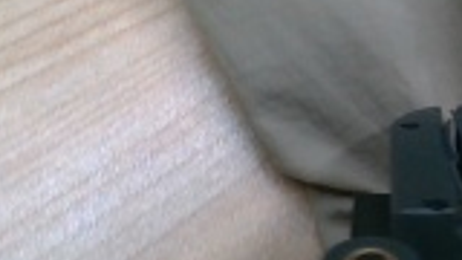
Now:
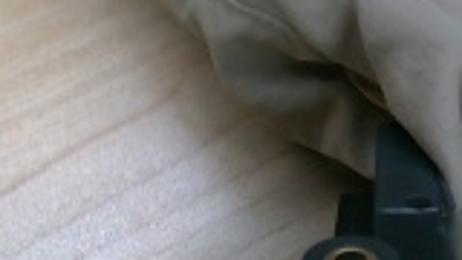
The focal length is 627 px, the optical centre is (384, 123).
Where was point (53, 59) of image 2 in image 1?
out of view
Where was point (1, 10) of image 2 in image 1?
out of view
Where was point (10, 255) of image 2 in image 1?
out of view
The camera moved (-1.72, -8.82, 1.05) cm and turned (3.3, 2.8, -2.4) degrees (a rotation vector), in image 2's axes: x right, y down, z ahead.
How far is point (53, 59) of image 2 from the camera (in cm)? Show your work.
Match in image 1: out of view, so can't triangulate
Depth by eye ≈ 14.9 cm
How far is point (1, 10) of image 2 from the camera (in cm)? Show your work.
Match in image 1: out of view, so can't triangulate
Depth by eye ≈ 15.2 cm
